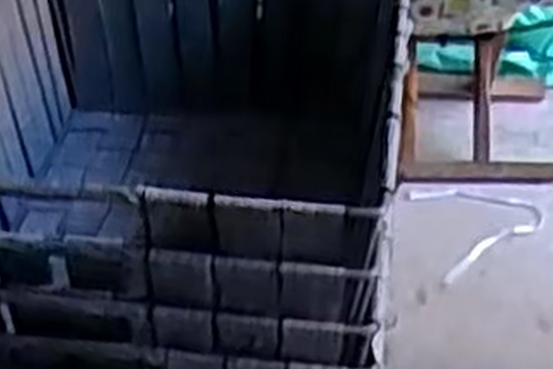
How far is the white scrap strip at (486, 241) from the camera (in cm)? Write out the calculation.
Opposite edges: (407, 200), (527, 200)
Actual size ≈ 15.4 cm
Apparent size = 527 − 407 = 120 px
Focal length ≈ 1120 px
Distance = focal length × actual size ÷ apparent size = 1120 × 15.4 ÷ 120 = 143.7 cm
